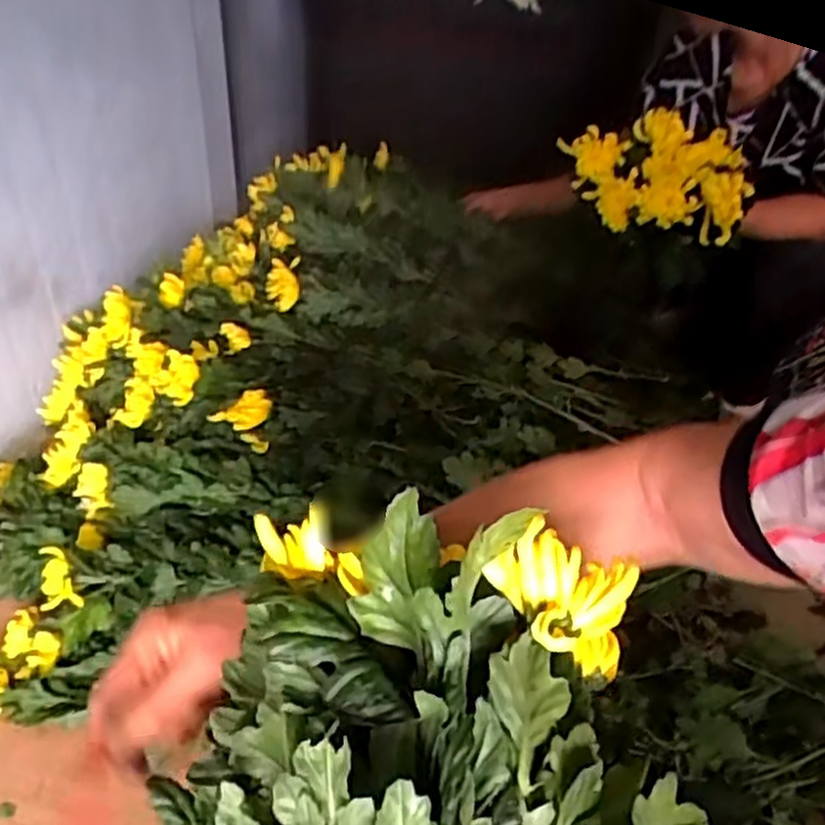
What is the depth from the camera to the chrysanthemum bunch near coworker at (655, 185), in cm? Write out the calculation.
Opposite edges: (561, 151), (747, 180)
Actual size across the view: about 21.1 cm
Apparent size = sqrt((747 - 561)^2 + (180 - 151)^2) = 188 px
Focal length: about 750 px
Depth = focal length * actual size / apparent size = 750 * 21.1 / 188 = 84.2 cm
